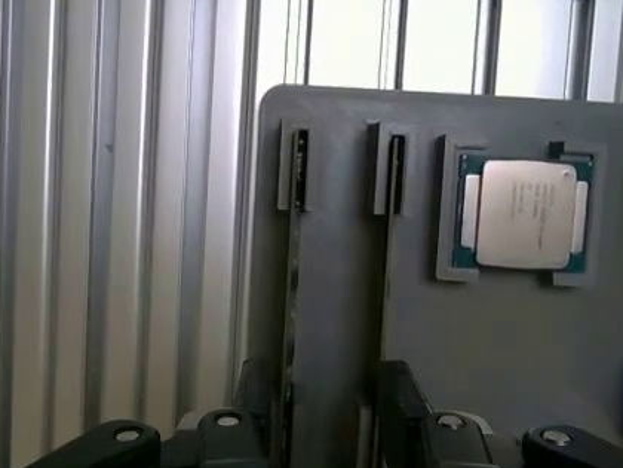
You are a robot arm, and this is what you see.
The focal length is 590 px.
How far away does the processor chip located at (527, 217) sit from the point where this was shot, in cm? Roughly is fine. 23 cm
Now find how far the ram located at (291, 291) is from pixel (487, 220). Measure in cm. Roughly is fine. 8 cm
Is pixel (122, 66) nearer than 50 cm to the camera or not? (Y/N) Y
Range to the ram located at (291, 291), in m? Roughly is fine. 0.24 m
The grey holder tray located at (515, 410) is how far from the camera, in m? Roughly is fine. 0.26 m
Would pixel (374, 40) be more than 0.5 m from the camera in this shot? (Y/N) N
